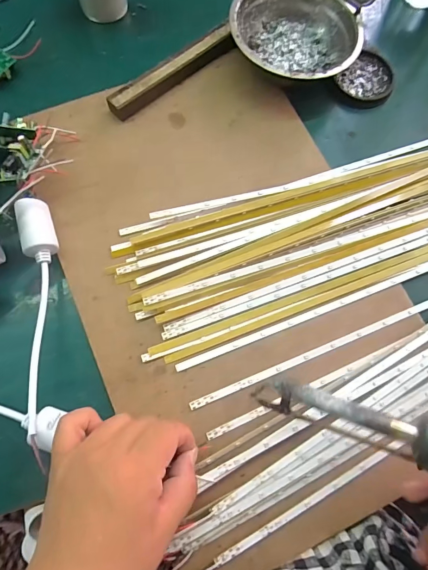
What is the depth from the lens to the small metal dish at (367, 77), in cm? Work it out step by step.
Edge pixels: (348, 98), (387, 62)
Physical span parallel to the image plane ≈ 5.5 cm
Apparent span = √((387 − 348)² + (98 − 62)²) = 53 px
Focal length ≈ 360 px
Depth = focal length × physical span / apparent span = 360 × 5.5 / 53 = 37.4 cm
